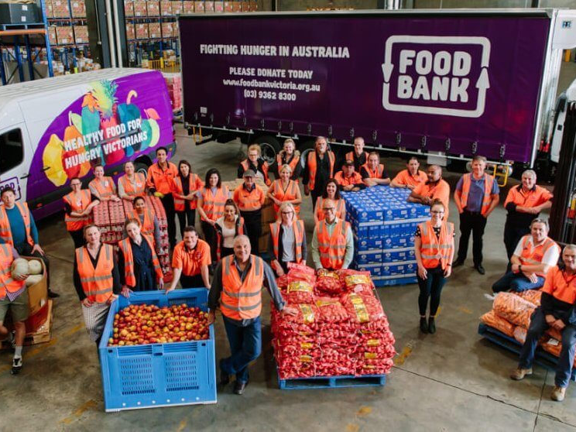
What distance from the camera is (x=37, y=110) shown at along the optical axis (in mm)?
9516

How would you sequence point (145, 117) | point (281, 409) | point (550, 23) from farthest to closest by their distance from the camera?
point (145, 117)
point (550, 23)
point (281, 409)

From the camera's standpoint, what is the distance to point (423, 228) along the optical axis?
672 centimetres

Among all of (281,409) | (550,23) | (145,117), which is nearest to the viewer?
(281,409)

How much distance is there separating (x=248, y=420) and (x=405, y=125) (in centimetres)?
736

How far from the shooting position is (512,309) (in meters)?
6.69

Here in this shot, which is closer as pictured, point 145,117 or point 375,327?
point 375,327

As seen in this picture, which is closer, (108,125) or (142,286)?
(142,286)

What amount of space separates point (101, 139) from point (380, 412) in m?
7.48

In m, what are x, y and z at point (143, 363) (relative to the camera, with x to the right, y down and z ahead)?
(-1.40, 1.43, 5.54)

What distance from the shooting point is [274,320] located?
6.39 m

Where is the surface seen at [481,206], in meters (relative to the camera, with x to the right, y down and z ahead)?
(2.75, -0.14, 8.42)

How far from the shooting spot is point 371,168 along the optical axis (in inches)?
373

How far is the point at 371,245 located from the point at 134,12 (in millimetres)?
21252

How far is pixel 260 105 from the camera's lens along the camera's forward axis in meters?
12.9

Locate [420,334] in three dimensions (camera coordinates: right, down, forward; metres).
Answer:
(1.62, 1.45, 7.22)

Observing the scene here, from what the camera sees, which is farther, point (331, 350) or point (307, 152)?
point (307, 152)

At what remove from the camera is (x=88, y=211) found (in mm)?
8116

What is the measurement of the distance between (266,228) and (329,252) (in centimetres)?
204

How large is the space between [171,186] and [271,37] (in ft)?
16.1

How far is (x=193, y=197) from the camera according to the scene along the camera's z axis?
8.75m

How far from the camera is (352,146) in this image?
1250cm

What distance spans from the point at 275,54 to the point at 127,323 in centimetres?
799
